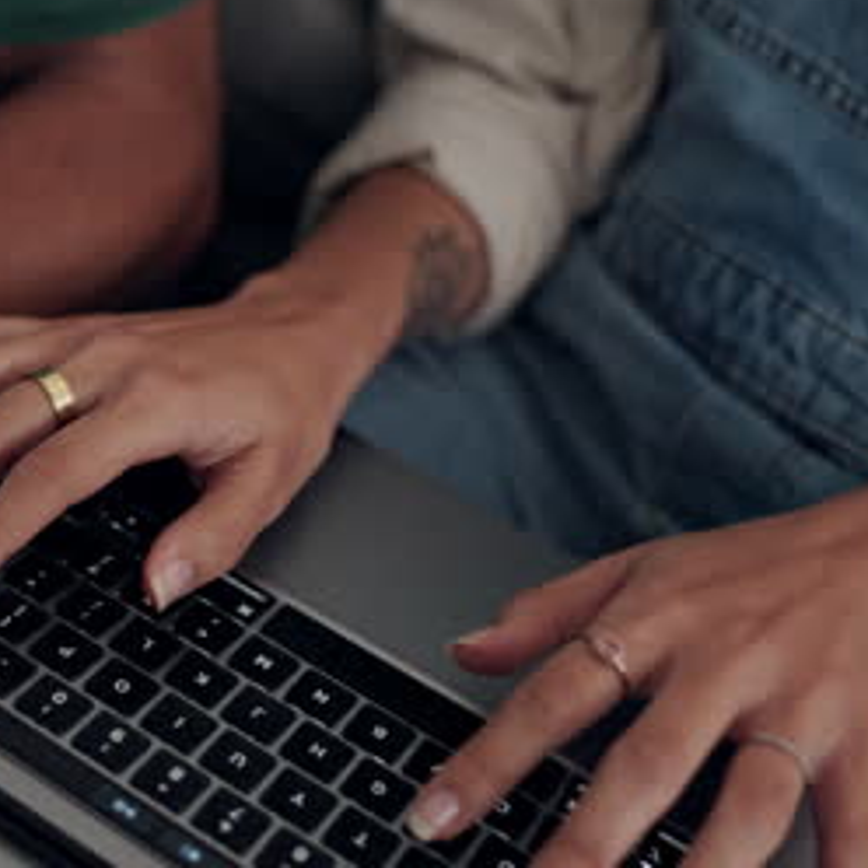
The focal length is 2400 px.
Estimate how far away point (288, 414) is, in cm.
73.1
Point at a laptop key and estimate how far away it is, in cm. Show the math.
Location: (372, 677)
Endpoints: (267, 617), (474, 733)
Span in the image = √((474 − 267)² + (733 − 617)²) = 237 px
Physical span ≈ 6.6 cm
Depth = focal length × physical span ÷ span in the image = 2400 × 6.6 ÷ 237 = 66.8 cm
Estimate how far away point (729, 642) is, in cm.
65.8
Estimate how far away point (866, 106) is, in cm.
77.2
